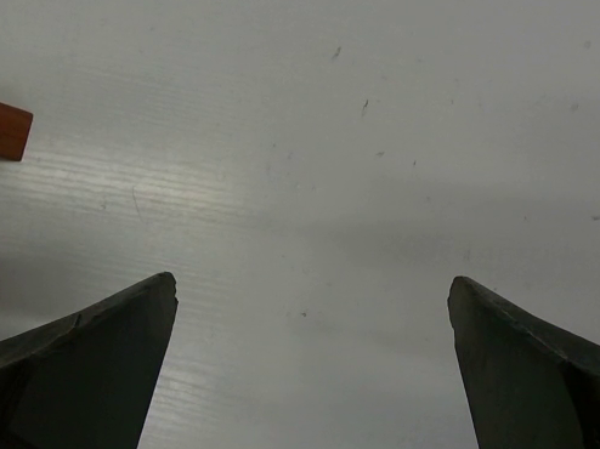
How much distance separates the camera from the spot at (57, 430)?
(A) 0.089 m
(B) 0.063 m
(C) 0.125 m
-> A
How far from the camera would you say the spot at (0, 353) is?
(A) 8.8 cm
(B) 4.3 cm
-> A
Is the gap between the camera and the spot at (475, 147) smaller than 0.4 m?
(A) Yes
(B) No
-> A
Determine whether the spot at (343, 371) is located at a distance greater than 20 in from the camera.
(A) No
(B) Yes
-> A
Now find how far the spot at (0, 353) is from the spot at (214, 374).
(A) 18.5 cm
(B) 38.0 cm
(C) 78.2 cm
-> A
